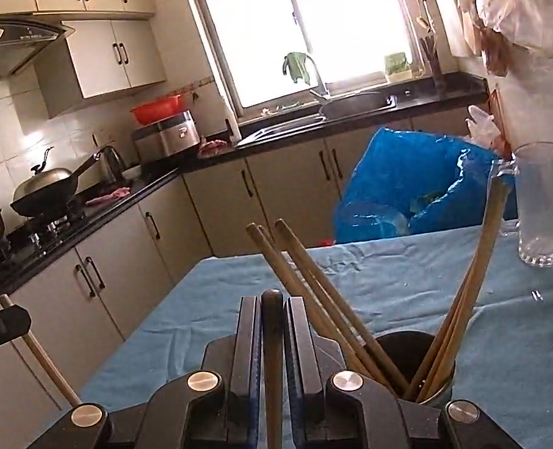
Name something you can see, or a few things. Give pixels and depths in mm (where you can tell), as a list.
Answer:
- blue plastic bag [414,179]: 835 mm
- clear glass mug [541,209]

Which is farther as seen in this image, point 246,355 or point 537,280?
point 537,280

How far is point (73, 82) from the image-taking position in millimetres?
1514

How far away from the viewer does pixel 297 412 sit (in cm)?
7.5

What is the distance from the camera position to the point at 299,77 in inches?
70.11

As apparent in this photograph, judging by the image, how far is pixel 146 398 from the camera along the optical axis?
0.420 m

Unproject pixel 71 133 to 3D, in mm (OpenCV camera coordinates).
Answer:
(-1121, -489, 1791)

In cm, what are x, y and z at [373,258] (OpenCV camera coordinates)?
(15.4, 5.5, 58.4)

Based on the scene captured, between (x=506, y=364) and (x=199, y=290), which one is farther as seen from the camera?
(x=199, y=290)

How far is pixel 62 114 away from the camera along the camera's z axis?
1731mm

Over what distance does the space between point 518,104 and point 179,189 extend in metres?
1.479

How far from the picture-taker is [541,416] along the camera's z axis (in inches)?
9.27

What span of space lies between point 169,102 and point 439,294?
1.947m

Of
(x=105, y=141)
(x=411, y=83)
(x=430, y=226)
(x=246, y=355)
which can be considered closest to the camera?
(x=246, y=355)

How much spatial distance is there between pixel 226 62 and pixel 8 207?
1.516m

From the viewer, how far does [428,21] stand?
1.503 m

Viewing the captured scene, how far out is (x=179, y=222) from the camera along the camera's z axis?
5.705ft

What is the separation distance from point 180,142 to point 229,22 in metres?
0.911
